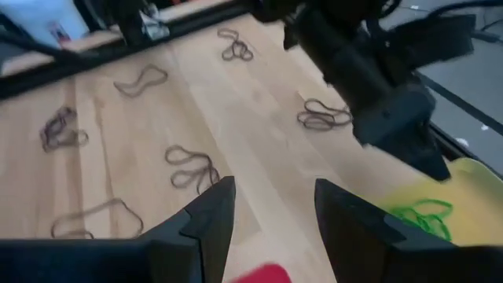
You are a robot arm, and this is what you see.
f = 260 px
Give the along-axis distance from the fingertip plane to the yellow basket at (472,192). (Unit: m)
Looks like 0.189 m.

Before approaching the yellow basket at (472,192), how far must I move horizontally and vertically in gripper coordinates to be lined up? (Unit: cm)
The gripper should go 27.5 cm to the right and 11.9 cm down.

